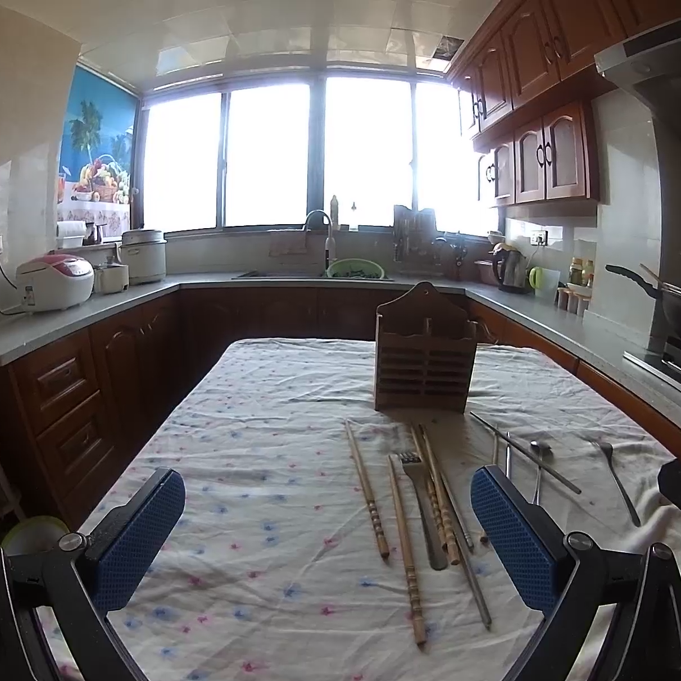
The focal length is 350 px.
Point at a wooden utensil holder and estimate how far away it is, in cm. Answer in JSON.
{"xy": [425, 336], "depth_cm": 46.5}
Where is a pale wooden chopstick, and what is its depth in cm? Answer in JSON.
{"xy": [393, 477], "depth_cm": 35.3}
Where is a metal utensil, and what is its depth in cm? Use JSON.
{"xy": [605, 447], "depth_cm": 35.9}
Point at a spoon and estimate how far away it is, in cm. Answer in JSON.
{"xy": [540, 447], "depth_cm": 38.8}
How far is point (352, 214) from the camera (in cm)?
203.1
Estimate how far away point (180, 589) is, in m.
0.21
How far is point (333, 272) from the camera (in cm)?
185.9
